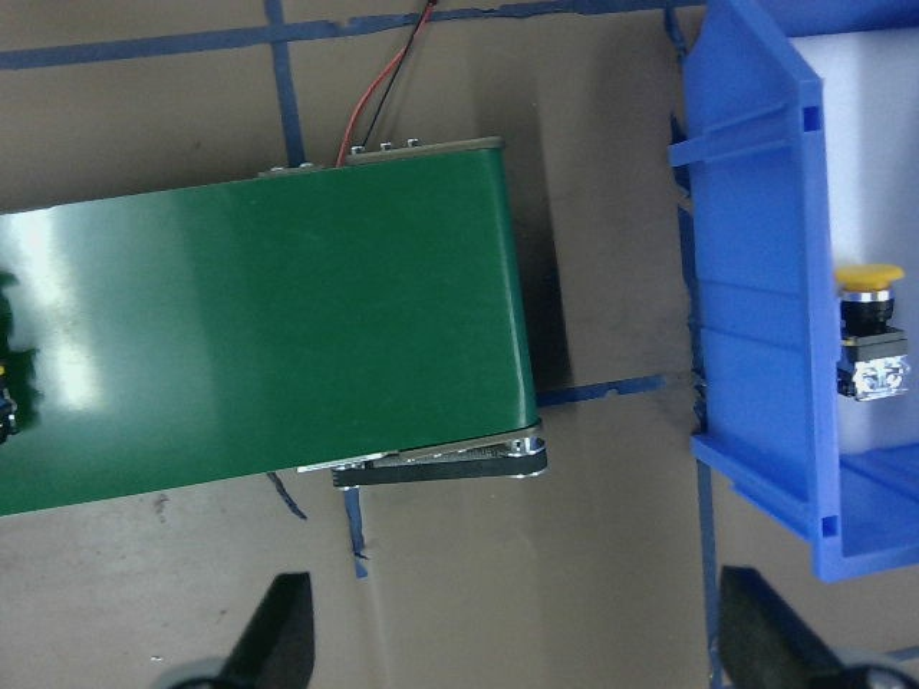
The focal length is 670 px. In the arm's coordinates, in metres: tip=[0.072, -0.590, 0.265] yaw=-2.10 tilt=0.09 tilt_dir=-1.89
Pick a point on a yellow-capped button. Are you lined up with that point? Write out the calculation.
Yellow-capped button: at (872, 276)
Going straight down, the gripper lands at: (451, 418)
Gap right in the picture: about 0.253 m
Gap up in the picture: about 0.073 m
Picture right, in the arm's axes = (cos(yaw), sin(yaw)) = (cos(-2.10), sin(-2.10)) = (-0.505, -0.863)
Picture up, in the arm's axes = (-sin(yaw), cos(yaw)) = (0.863, -0.505)
Move = gap right * picture right + gap up * picture up = 0.253 * (-0.505, -0.863) + 0.073 * (0.863, -0.505) = (-0.065, -0.255) m
New position = tip + move = (0.072, -0.590) + (-0.065, -0.255) = (0.007, -0.845) m
Length of the move = sqrt((-0.065)^2 + (-0.255)^2) = 0.263 m
Lined up (within 0.02 m)? 0.263 >= 0.02, so no
